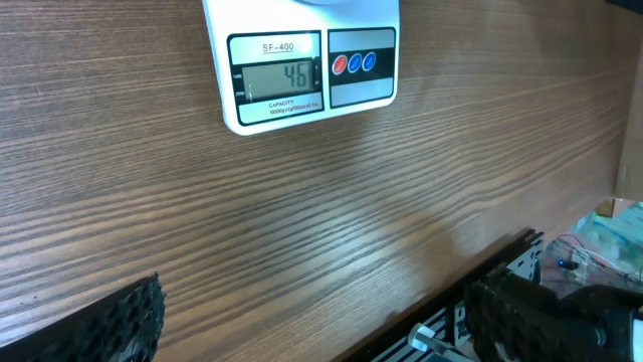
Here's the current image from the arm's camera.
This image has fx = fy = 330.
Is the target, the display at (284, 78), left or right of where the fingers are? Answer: left
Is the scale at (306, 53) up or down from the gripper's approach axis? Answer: up
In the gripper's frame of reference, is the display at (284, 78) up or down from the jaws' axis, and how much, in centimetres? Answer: 3.8 centimetres up
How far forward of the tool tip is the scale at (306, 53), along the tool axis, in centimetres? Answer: ~16.5 centimetres
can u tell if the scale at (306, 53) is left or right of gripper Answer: left
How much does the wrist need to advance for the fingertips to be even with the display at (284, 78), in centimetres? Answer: ~15.4 centimetres
